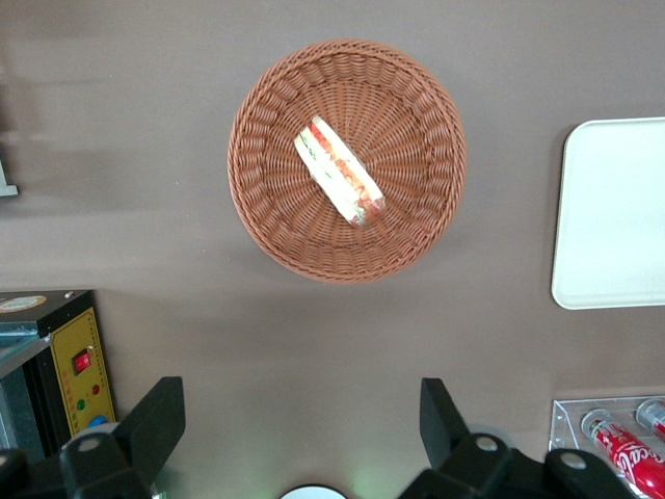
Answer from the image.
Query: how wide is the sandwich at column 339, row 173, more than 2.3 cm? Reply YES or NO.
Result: YES
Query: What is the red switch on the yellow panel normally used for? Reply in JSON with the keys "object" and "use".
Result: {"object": "red switch", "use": "turning a machine on or off"}
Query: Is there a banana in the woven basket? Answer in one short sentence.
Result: No, there is no banana in the basket.
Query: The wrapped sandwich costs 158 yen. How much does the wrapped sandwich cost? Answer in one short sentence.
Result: The wrapped sandwich costs 158 yen.
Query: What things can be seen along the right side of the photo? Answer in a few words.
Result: White tray, red drink containers in a clear holder
